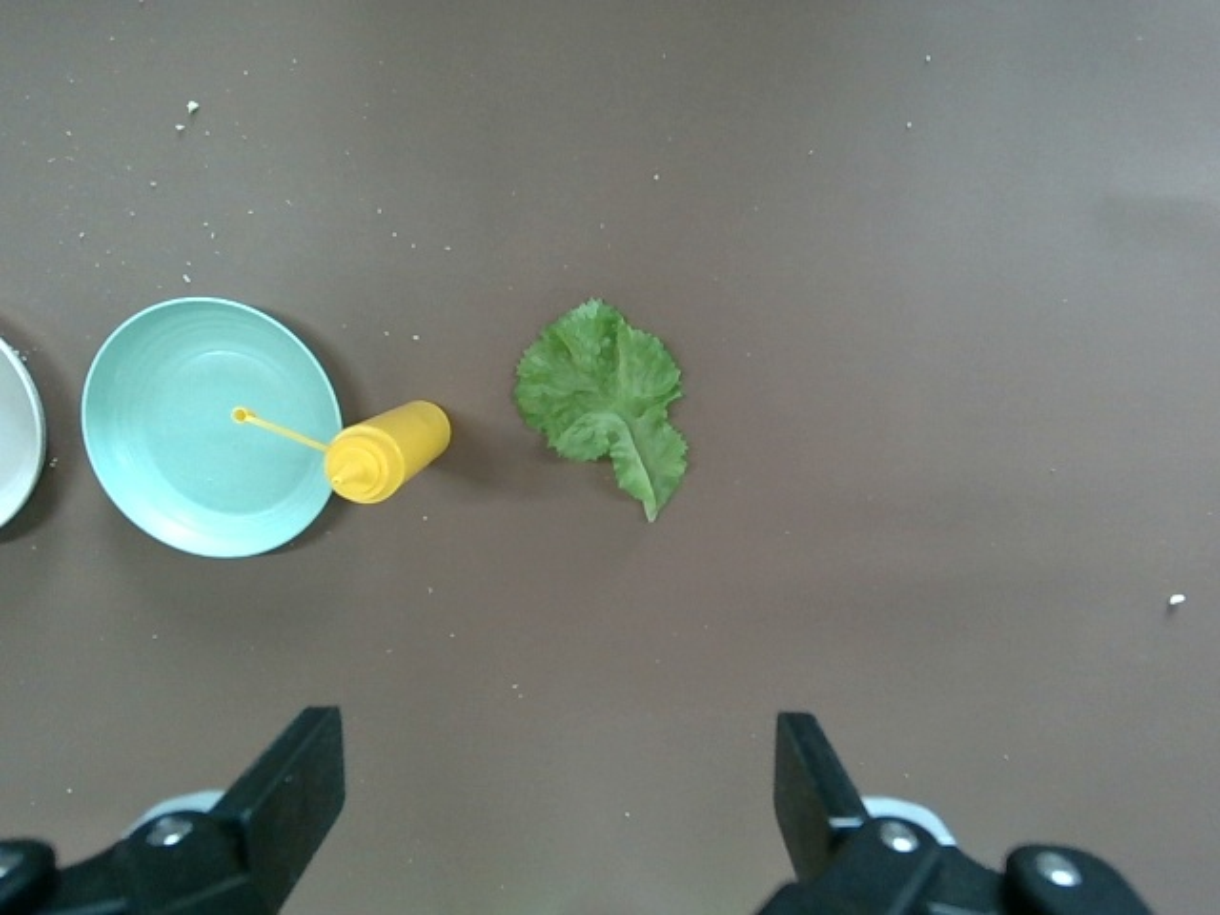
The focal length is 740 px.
Depth to the green lettuce leaf at (599, 382), please. (Unit: centimetres) No need to be exact. 56 centimetres
Can I get the width of the green lettuce leaf at (599, 382), in centimetres? No need to be exact. 14 centimetres
Compute the norm of the vector from the yellow squeeze bottle at (378, 452) to the green lettuce leaf at (599, 382). (Unit: centimetres) No need to be exact. 19 centimetres
camera to the yellow squeeze bottle at (378, 452) distance pls
(Unit: centimetres) No need to be exact. 43 centimetres
